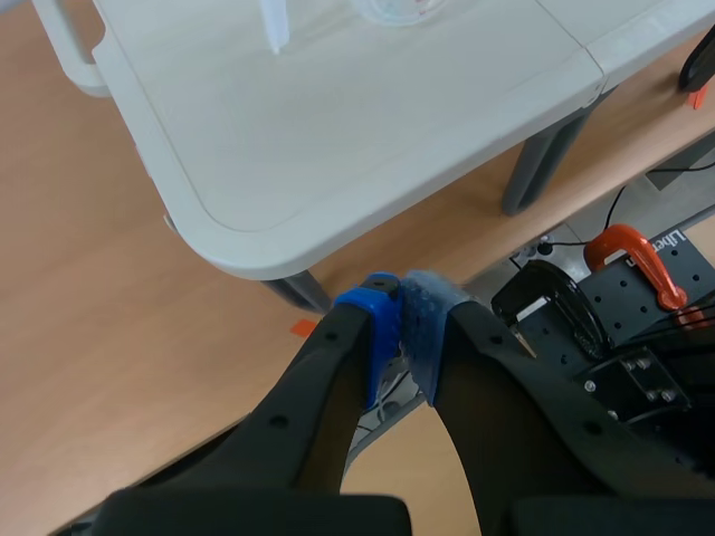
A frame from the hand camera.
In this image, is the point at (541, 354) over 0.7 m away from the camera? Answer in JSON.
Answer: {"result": false}
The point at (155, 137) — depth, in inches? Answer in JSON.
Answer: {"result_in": 10.9}
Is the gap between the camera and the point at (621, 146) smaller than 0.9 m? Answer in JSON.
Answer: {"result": true}
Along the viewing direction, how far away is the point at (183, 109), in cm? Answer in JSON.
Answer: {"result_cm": 28.4}
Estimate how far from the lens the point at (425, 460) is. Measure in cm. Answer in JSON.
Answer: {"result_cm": 42.7}
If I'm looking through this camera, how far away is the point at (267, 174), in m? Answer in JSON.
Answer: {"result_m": 0.269}
